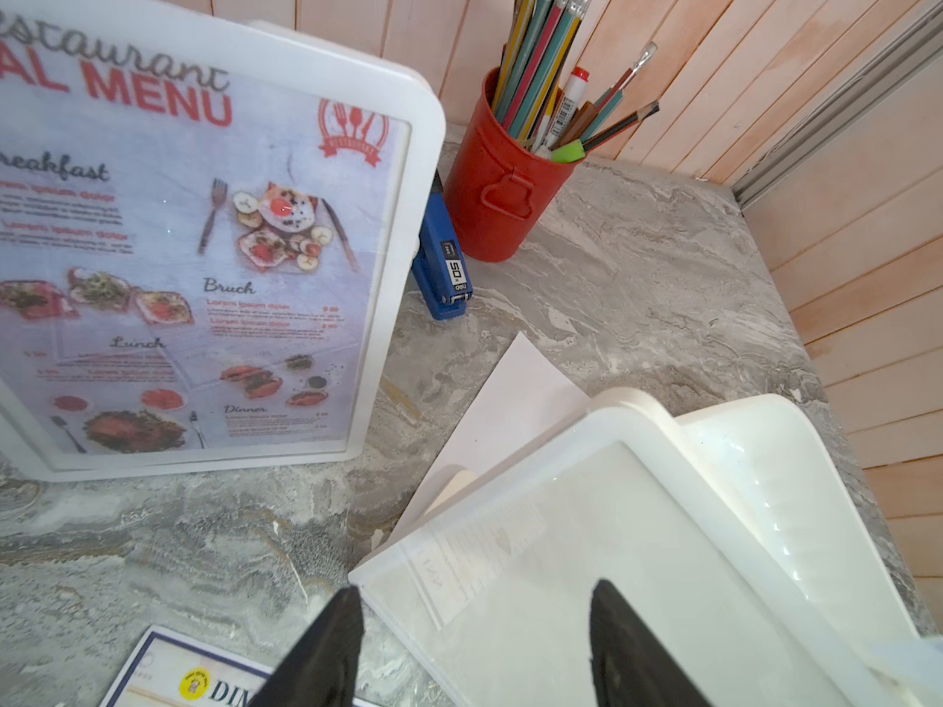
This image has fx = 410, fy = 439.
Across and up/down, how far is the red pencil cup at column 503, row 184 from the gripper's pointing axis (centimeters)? 2.1 centimeters right, 6.7 centimeters up.
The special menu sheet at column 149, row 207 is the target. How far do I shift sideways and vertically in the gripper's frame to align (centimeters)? 9.9 centimeters left, 7.4 centimeters up.
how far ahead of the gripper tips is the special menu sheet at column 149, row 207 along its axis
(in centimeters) About 6.9 centimeters.
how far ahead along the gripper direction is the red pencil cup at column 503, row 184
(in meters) About 0.268 meters.
